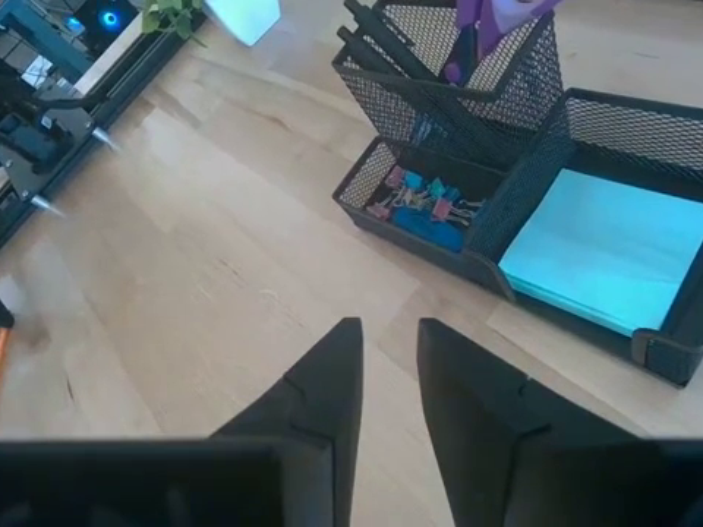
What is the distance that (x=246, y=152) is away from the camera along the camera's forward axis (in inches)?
16.90

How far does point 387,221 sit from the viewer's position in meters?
0.28

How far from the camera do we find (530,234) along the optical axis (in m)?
0.25

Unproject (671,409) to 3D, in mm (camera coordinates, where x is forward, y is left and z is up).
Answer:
(200, -137, -62)

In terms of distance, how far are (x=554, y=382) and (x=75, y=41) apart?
9.021ft

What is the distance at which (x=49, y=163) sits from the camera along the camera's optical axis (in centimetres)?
56.1

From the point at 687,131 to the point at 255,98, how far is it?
1.199 ft

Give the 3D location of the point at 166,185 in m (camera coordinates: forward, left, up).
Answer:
(0.467, 0.183, 0.077)

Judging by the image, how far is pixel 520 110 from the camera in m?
0.23

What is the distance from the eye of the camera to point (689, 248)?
0.715 feet

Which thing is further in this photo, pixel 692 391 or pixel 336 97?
pixel 336 97

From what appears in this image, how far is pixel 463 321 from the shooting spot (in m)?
0.26

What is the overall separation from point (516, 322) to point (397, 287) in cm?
7.5

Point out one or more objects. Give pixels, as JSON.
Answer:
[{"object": "black mesh organizer", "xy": [547, 161]}]

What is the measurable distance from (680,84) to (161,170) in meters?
0.44

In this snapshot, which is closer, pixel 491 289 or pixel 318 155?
pixel 491 289

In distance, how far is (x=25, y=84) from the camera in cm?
52.3
